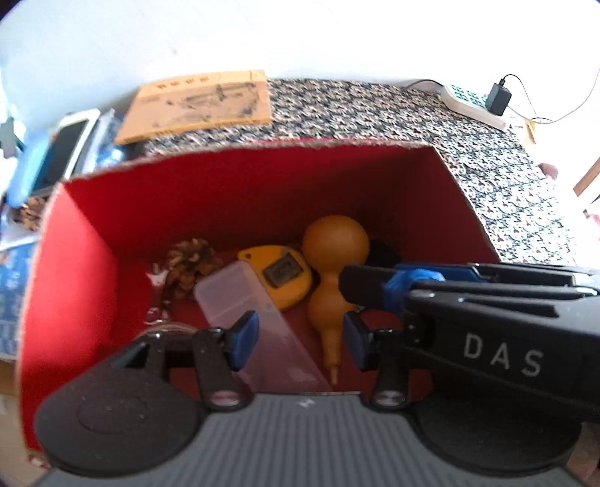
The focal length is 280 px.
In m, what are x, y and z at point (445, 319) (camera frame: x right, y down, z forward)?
(0.032, 0.017, 0.059)

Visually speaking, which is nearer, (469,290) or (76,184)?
(469,290)

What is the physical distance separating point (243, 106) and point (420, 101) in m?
0.354

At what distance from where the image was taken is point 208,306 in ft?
0.612

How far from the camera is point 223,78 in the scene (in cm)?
42.1

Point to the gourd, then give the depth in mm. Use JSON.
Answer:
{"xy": [332, 262], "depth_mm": 223}

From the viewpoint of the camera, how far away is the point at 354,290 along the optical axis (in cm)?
12.5

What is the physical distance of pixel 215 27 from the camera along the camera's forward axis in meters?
0.352

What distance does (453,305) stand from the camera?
58mm

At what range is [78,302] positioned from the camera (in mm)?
150

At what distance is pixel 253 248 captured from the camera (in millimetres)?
248

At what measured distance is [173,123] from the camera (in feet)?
1.158

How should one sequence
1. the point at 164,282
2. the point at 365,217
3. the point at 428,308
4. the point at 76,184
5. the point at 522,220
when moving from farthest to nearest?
1. the point at 522,220
2. the point at 365,217
3. the point at 164,282
4. the point at 76,184
5. the point at 428,308

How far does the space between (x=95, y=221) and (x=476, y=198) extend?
1.498 feet

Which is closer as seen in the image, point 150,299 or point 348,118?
point 150,299

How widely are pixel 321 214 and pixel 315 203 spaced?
0.048 ft

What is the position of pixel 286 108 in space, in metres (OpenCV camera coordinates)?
(-0.038, -0.224, 0.407)

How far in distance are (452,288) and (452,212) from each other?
0.126 m
